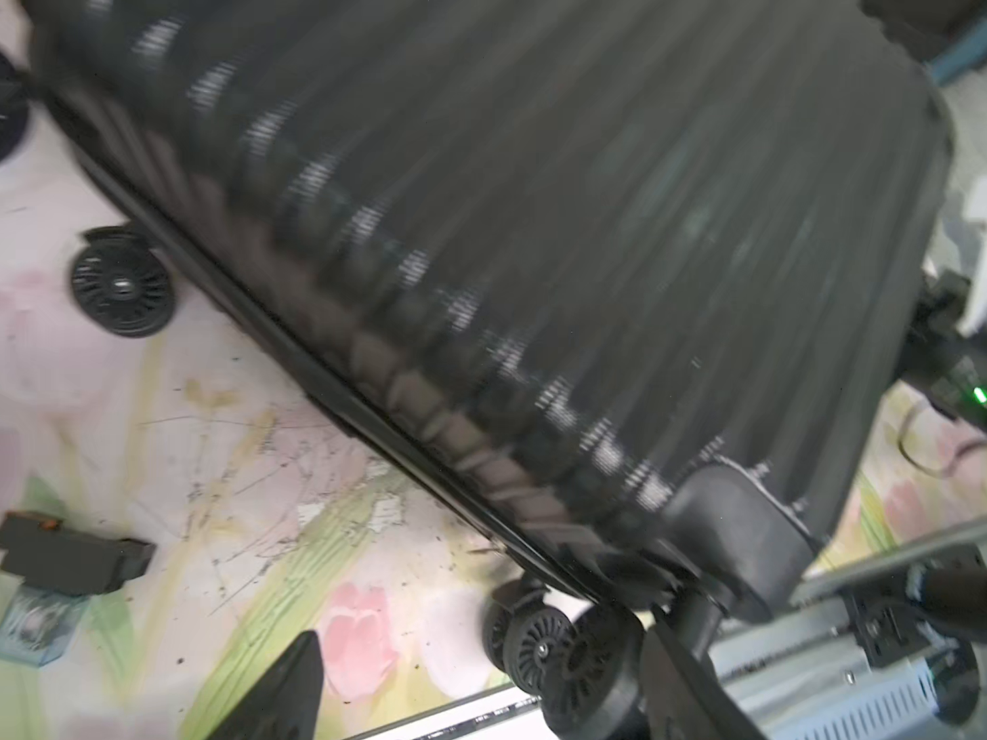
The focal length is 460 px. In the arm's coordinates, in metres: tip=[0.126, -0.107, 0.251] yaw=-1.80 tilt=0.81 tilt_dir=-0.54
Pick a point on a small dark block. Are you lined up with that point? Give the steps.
Small dark block: pixel (67, 553)
Going straight down, the gripper lands at: (381, 578)
Offset right in the image ≈ -0.177 m
Offset up in the image ≈ 0.017 m
Image right, in the arm's axes = (cos(yaw), sin(yaw)) = (cos(-1.80), sin(-1.80)) = (-0.227, -0.974)
Image up, in the arm's axes = (-sin(yaw), cos(yaw)) = (0.974, -0.227)
Move = offset right · image right + offset up · image up = -0.177 · (-0.227, -0.974) + 0.017 · (0.974, -0.227) = (0.057, 0.169) m
Goal = tip + move = (0.126, -0.107) + (0.057, 0.169) = (0.183, 0.062) m
Distance to move = √(0.057² + 0.169²) = 0.178 m
Lined up (within 0.02 m)? 0.178 ≥ 0.02, so no
